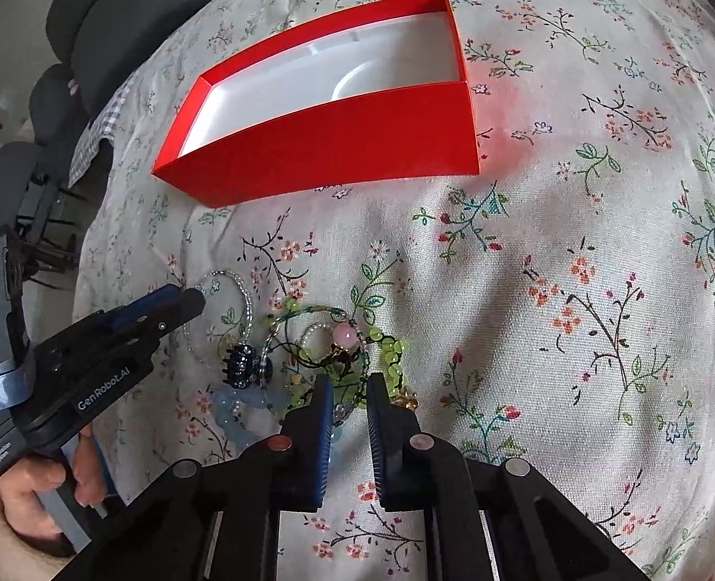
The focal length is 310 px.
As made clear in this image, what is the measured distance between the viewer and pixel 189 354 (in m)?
0.18

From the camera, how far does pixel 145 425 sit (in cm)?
18.7

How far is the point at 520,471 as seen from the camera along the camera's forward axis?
6.2cm

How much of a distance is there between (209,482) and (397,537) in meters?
0.10

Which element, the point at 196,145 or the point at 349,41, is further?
the point at 196,145

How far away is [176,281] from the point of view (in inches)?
7.84

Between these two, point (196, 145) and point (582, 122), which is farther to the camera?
point (196, 145)

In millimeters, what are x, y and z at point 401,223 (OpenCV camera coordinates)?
(20, -31, 139)

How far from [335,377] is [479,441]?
0.230 feet

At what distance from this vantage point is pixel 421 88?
88 mm

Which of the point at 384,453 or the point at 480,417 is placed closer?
the point at 384,453

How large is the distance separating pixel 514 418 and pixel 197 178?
201 mm

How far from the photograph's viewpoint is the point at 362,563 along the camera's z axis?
0.11 metres

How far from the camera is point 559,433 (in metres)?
0.09

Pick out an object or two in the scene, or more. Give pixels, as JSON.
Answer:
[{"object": "green beaded bracelet", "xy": [390, 348]}]

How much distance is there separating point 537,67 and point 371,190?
0.13 m

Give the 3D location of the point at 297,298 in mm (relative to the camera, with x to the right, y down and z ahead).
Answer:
(-30, 4, 155)

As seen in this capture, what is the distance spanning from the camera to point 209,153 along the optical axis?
0.444ft
